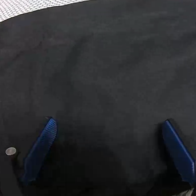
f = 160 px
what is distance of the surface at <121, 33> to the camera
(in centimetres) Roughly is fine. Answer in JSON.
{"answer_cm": 17}
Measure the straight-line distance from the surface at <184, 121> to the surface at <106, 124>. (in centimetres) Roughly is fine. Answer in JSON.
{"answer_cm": 7}
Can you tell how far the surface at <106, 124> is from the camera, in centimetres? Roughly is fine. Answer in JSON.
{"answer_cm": 14}
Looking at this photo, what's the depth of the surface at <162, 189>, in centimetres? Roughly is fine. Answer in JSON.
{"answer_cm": 10}
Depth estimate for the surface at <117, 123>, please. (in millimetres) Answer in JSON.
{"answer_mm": 135}
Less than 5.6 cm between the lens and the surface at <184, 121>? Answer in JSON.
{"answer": false}
